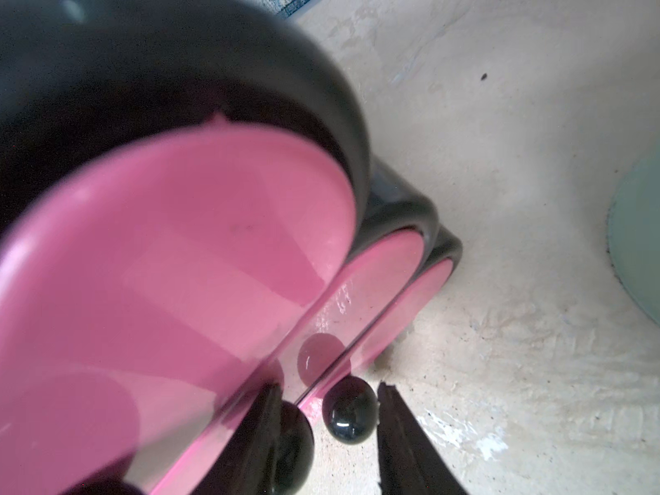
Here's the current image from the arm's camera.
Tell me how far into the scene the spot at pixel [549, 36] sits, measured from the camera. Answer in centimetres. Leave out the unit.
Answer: 16.2
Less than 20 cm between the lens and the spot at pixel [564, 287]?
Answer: yes
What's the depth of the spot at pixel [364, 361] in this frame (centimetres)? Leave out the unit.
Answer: 16.8
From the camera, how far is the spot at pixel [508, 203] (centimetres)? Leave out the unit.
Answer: 16.0
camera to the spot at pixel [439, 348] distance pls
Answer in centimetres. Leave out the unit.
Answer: 16.7
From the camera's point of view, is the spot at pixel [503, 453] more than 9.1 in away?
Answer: no
